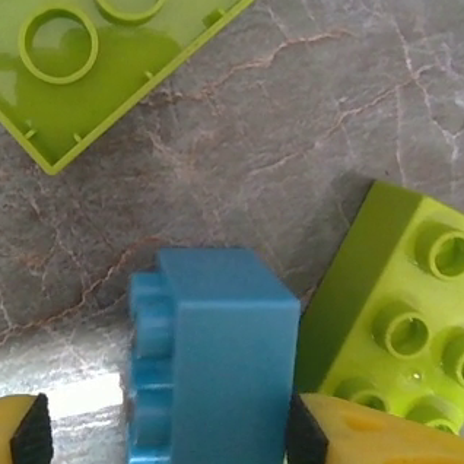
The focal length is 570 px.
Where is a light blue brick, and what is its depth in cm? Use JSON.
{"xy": [219, 385], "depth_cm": 8.7}
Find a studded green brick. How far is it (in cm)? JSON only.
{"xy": [423, 311], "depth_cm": 10.4}
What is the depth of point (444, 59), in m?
0.12
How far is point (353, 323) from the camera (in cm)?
10.5
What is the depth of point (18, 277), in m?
0.11
